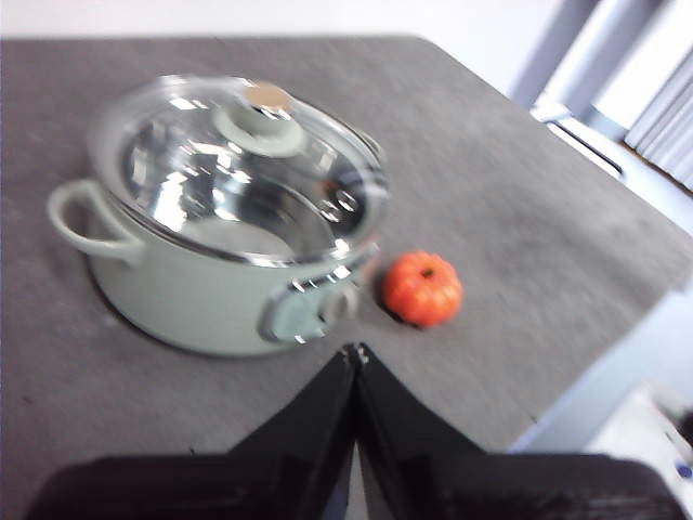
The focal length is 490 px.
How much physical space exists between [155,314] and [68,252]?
0.481ft

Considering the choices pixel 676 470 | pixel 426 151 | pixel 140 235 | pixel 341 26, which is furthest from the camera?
pixel 341 26

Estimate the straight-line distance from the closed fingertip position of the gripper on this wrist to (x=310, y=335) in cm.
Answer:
27.4

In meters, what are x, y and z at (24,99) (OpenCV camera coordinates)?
(-0.393, -0.192, 0.586)

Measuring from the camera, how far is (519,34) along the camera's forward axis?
1540 millimetres

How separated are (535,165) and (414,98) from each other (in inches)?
10.02

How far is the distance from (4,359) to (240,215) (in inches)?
9.40

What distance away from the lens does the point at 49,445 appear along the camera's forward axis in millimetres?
343

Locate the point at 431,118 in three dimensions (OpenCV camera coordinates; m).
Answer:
(0.138, -0.255, 0.885)

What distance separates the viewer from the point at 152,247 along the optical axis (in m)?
0.333

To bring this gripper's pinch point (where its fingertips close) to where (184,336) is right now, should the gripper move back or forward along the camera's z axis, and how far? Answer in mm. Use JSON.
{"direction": "forward", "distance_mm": 252}

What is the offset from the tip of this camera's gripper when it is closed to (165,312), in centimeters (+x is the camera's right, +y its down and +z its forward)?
(-14.2, 1.2, 23.8)

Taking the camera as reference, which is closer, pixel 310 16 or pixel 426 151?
pixel 426 151

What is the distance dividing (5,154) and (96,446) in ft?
1.143

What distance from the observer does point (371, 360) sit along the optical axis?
119 millimetres

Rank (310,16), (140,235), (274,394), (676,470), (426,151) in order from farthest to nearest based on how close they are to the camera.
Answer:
(310,16), (426,151), (676,470), (274,394), (140,235)

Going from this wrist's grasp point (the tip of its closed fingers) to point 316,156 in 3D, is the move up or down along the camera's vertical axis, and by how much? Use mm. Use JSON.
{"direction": "up", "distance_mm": 127}

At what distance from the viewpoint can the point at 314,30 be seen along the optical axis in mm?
1009

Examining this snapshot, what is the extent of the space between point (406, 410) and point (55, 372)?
37.7 cm

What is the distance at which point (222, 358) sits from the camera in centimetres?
42.9

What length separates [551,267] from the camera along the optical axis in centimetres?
67.3

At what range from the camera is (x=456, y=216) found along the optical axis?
69.1 centimetres

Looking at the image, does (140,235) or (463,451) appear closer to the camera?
(463,451)

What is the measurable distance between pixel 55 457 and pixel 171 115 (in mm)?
282

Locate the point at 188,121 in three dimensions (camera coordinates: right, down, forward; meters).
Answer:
(-0.148, -0.124, 0.443)

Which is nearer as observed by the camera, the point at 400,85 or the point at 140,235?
the point at 140,235

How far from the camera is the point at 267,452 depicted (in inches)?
3.09
